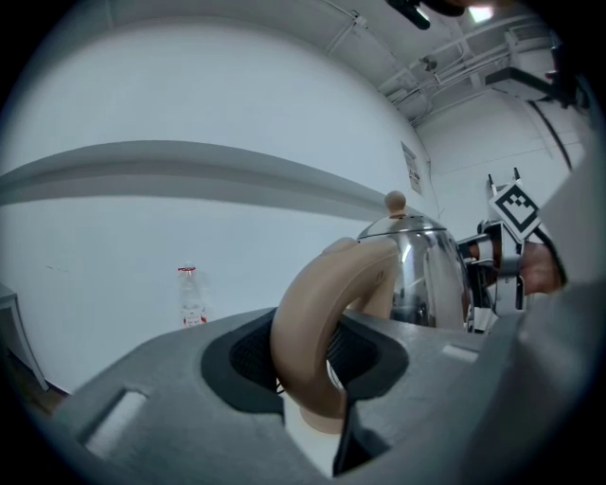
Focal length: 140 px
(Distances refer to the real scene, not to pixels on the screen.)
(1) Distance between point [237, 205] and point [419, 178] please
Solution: 196.8 cm
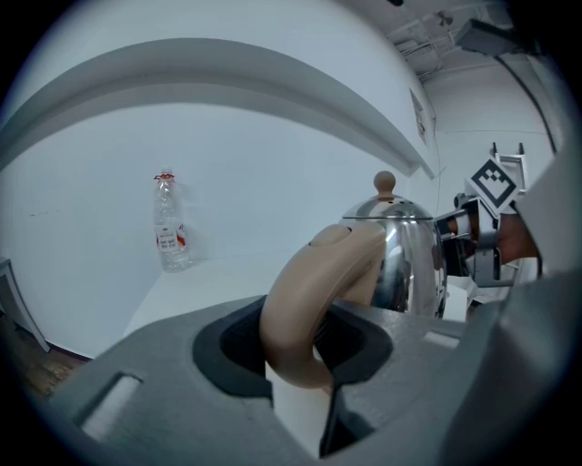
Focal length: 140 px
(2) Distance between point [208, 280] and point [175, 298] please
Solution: 10.4 cm
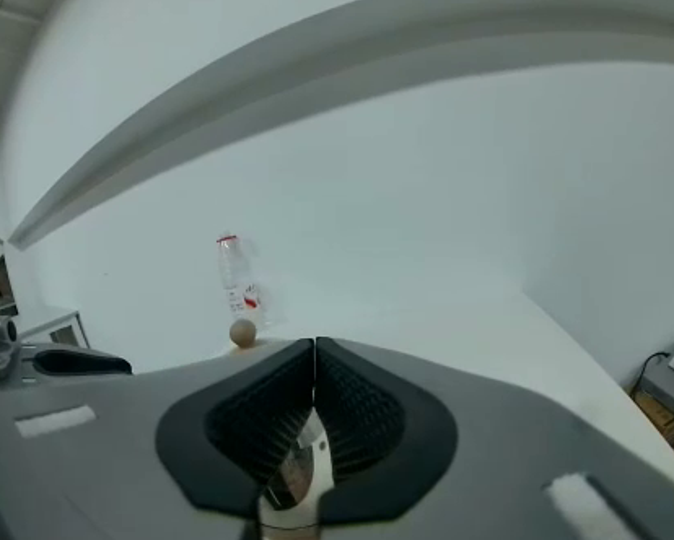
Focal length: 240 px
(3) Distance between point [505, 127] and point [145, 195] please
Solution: 112.9 cm
